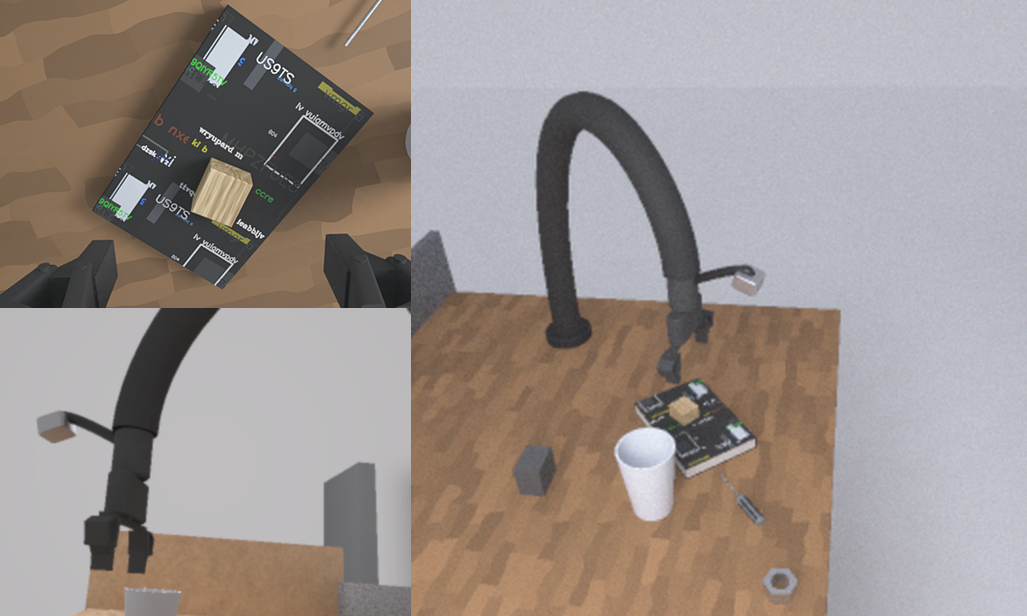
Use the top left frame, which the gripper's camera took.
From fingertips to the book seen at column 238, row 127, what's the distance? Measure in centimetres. My estimate: 12.2 cm.
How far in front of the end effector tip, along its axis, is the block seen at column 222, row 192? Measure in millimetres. 94 mm in the pointing direction.
